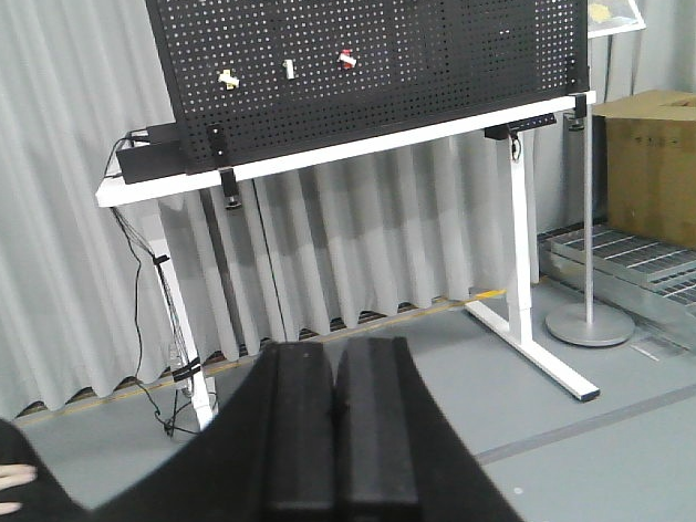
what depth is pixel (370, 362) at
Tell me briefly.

The distance between the lens and pixel (370, 362) is 10.0 centimeters.

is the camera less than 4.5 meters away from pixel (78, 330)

Yes.

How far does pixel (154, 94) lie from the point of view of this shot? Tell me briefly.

The camera sees pixel (154, 94) at a depth of 171.7 centimeters.

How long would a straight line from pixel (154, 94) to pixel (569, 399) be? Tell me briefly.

Pixel (154, 94) and pixel (569, 399) sit about 156.5 centimeters from each other.

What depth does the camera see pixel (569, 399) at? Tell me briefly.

Measured from the camera, pixel (569, 399) is 161.4 centimeters away.

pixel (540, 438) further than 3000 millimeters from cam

No.

